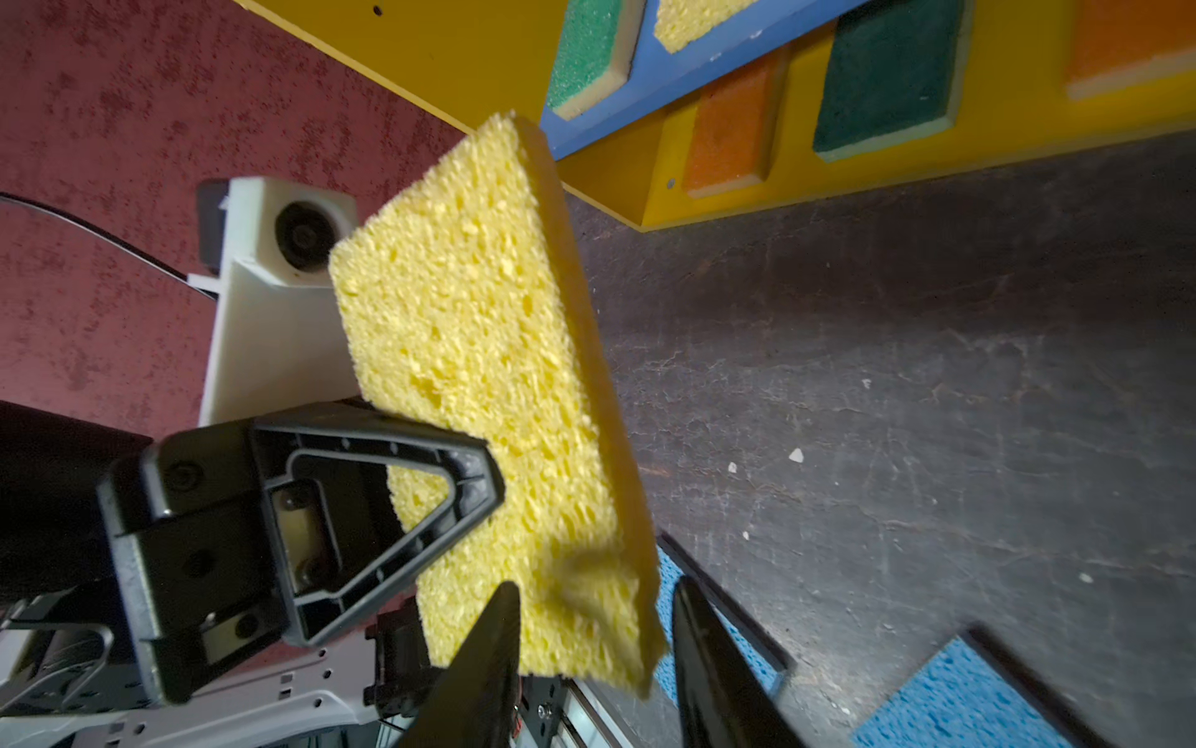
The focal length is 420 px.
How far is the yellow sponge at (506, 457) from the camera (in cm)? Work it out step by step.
True span: about 11.7 cm
Edges: (431, 170), (563, 673)
Span in the image = sqrt((563 - 431)^2 + (673 - 170)^2) = 520 px
Depth = focal length * true span / span in the image = 420 * 11.7 / 520 = 9.4 cm
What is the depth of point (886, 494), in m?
0.23
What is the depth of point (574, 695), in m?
0.39
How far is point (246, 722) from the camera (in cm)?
31.8
